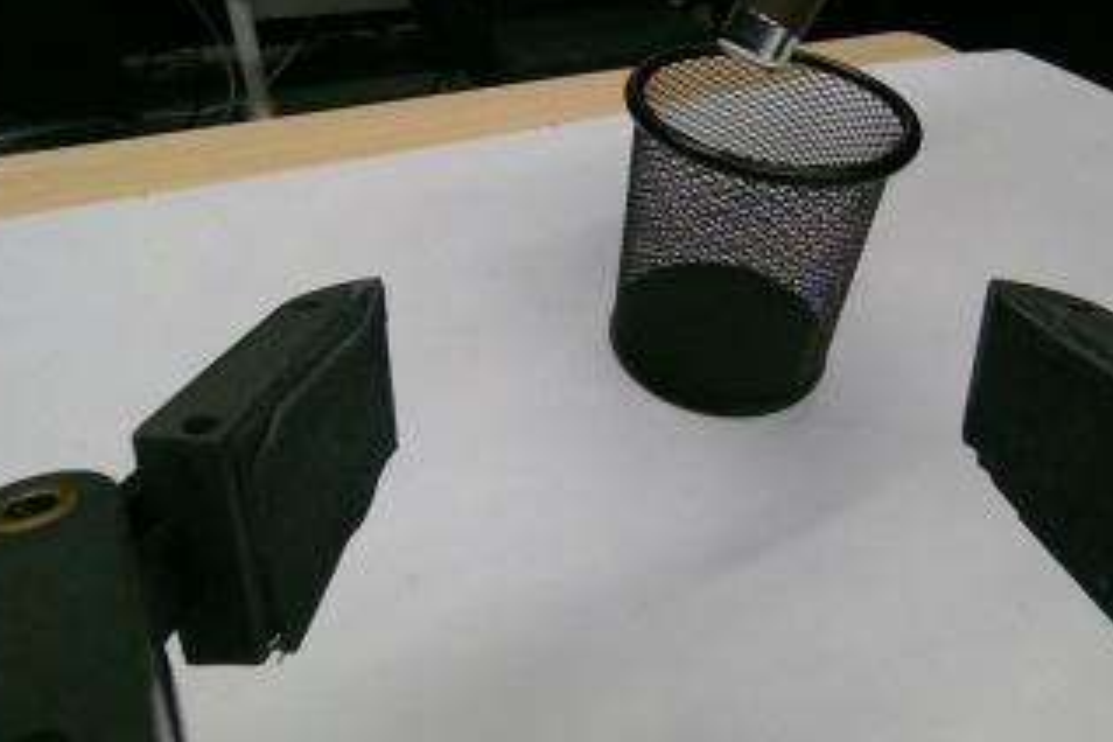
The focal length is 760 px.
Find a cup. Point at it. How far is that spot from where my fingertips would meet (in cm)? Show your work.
Where the fingertips would meet: at (701, 336), depth ~ 11.2 cm
Cup: at (729, 313), depth ~ 23.8 cm
Forward = object depth - fingertip depth = 23.8 - 11.2 = 12.6 cm
Right of the fingertips ~ 2.0 cm
Down from the fingertips ~ -0.5 cm
Total distance = sqrt(forward**2 + right**2 + down**2) = sqrt(12.6**2 + 2.0**2 + (-0.5)**2) = 12.8 cm
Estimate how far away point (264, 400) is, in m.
0.073
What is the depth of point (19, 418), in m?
0.234
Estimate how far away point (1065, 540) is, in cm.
8.7
